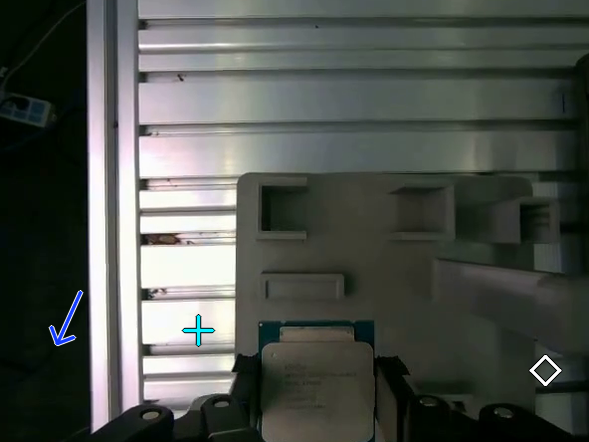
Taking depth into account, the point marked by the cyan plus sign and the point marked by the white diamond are 10.2in apart.
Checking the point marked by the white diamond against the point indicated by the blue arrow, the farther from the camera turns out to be the point indicated by the blue arrow.
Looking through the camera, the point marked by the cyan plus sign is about 11.1in away.
